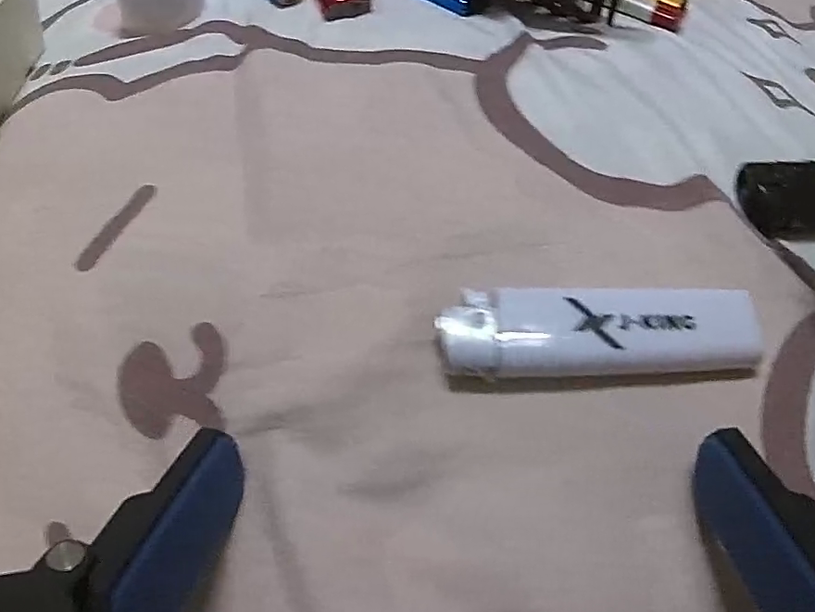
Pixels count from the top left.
Input: Please check if the white lighter's width goes beyond 4 cm. (yes/no)
Output: No
